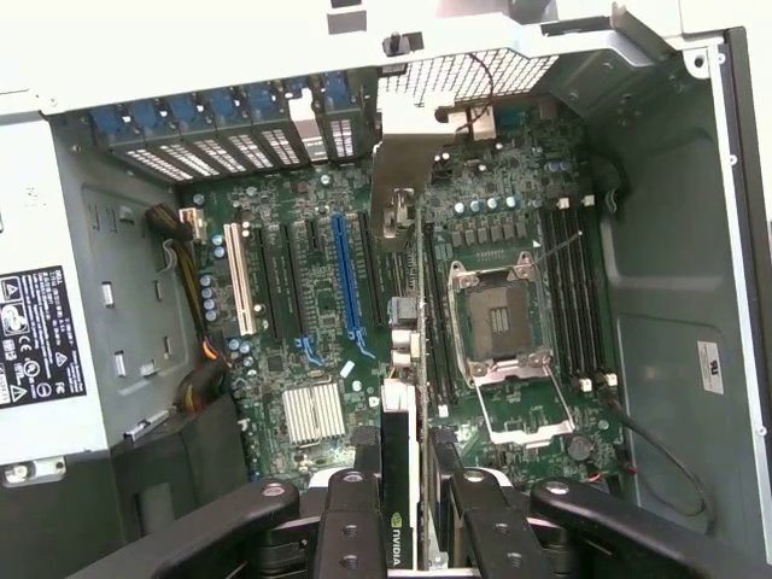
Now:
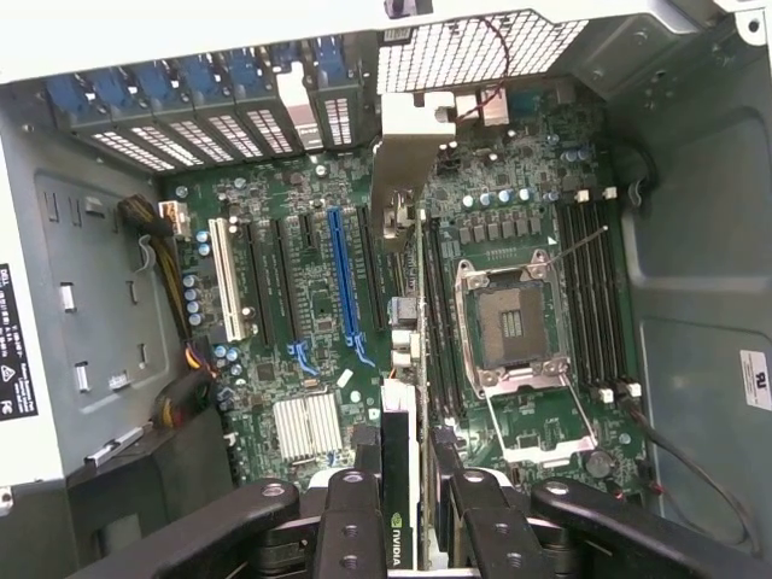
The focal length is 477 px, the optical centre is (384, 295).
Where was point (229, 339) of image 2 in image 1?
[242, 333]
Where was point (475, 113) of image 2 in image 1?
[465, 129]
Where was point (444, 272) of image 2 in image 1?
[438, 272]
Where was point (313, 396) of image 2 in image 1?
[318, 385]
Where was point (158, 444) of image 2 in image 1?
[183, 424]
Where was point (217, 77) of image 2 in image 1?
[237, 102]
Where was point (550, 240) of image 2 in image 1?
[535, 243]
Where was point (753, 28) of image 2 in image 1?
[698, 64]
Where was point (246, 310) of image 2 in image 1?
[258, 307]
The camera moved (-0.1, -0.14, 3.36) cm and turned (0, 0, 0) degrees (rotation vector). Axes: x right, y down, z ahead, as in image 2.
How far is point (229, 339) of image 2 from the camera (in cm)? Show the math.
Match in image 1: (242, 333)
Lens distortion: small
Corrected for the turn = (242, 333) rotated by (0, 0, 0) degrees = (242, 333)
Disparity in x = 242 - 229 = 13 px
Pixels from centre = 242 - 384 = -142 px
Depth = (focal length * move right - pixels from centre * move ahead) / disparity = (477 * (-0.1) - (-142) * 3.36) / 13 = (-47.7 - (-477.12)) / 13 = 429.42 / 13 = 33.0 cm
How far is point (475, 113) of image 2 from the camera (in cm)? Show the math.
Match in image 1: (465, 129)
Lens distortion: small
Corrected for the turn = (465, 129) rotated by (0, 0, 0) degrees = (465, 129)
Disparity in y = 129 - 113 = 16 px
Pixels from centre = 129 - 295 = -166 px
Depth = (focal length * move down - pixels from centre * move ahead) / disparity = (477 * (-0.14) - (-166) * 3.36) / 16 = (-66.78 - (-557.76)) / 16 = 490.98 / 16 = 30.7 cm
